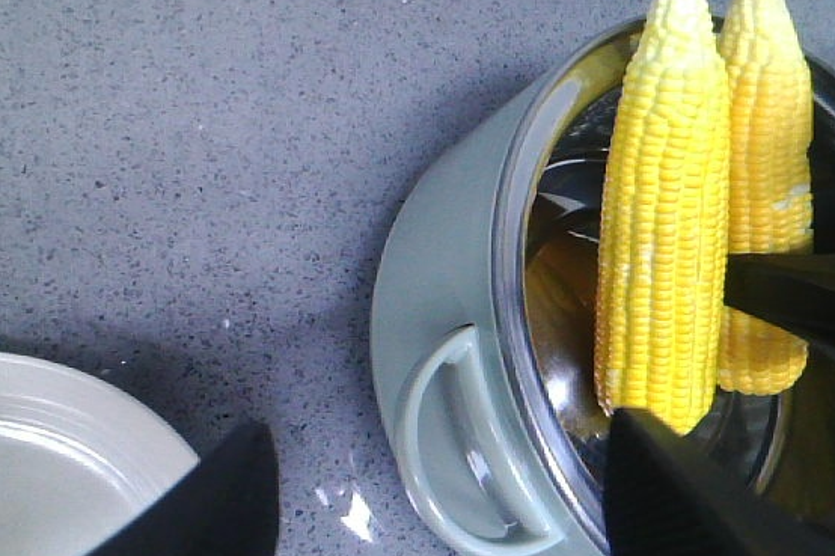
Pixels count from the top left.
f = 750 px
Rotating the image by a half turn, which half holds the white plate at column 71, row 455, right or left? right
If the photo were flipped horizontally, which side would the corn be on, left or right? left
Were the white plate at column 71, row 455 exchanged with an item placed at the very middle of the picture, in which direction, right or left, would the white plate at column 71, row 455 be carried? right
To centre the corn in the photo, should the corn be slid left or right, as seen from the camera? left
